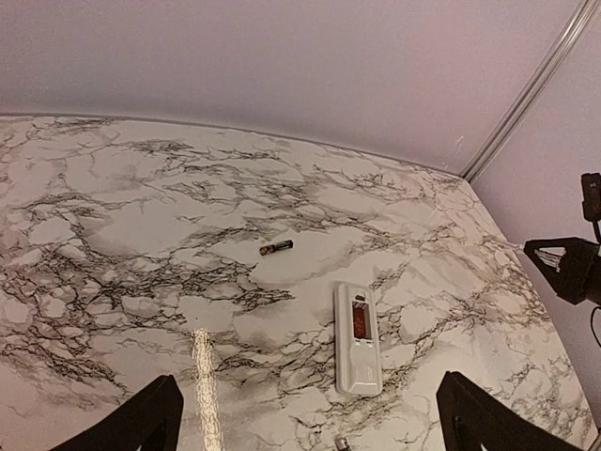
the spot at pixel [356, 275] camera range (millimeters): 404
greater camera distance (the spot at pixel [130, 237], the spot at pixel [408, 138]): spot at pixel [408, 138]
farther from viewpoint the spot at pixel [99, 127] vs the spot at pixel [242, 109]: spot at pixel [242, 109]
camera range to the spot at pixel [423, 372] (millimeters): 339
